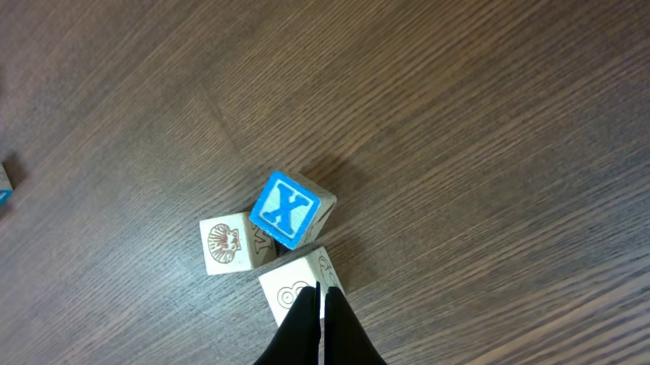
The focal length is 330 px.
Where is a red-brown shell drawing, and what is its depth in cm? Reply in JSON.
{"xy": [224, 244], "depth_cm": 17.3}
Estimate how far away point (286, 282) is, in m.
0.161
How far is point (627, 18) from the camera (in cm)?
14.6
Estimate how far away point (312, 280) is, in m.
0.157
